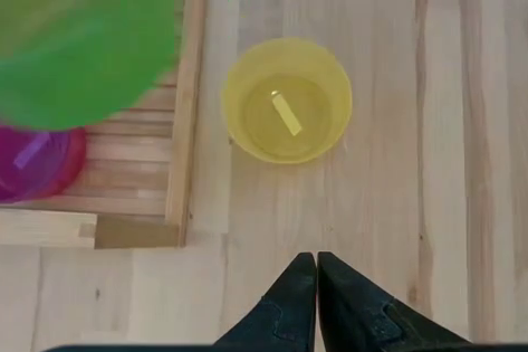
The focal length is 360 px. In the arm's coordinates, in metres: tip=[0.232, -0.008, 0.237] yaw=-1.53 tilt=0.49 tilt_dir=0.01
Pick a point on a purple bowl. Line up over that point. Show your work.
Purple bowl: at (6, 157)
Going straight down, the gripper lands at: (292, 260)
Error right in the image ≈ -0.285 m
Error up in the image ≈ 0.104 m
Image right, in the arm's axes = (cos(yaw), sin(yaw)) = (cos(-1.53), sin(-1.53)) = (0.041, -0.999)
Image up, in the arm's axes = (-sin(yaw), cos(yaw)) = (0.999, 0.041)
Move = error right · image right + error up · image up = -0.285 · (0.041, -0.999) + 0.104 · (0.999, 0.041) = (0.092, 0.289) m
Goal = tip + move = (0.232, -0.008) + (0.092, 0.289) = (0.324, 0.281) m
Length of the move = √(0.092² + 0.289²) = 0.303 m
Lined up before the move (within 0.02 m)? 0.303 ≥ 0.02, so no
